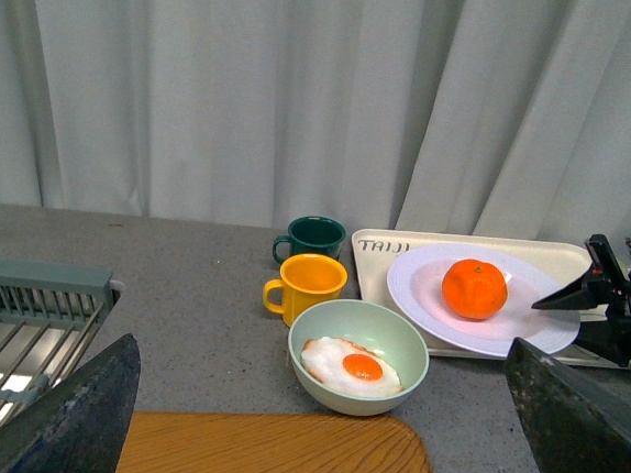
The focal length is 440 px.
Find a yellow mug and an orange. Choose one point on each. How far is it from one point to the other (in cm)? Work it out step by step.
Yellow mug: pixel (314, 279), depth ≈ 53.2 cm
Orange: pixel (473, 286), depth ≈ 51.6 cm
Difference in the image plane ≈ 18.6 cm
Depth difference = 53.2 - 51.6 = 1.6 cm
Total distance = sqrt(difference in the image plane^2 + depth difference^2) = sqrt(18.6^2 + 1.6^2) = 18.7 cm
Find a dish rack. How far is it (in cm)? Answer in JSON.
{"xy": [17, 334], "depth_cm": 57.7}
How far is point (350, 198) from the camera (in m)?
0.686
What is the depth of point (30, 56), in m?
0.627
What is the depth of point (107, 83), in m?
0.622
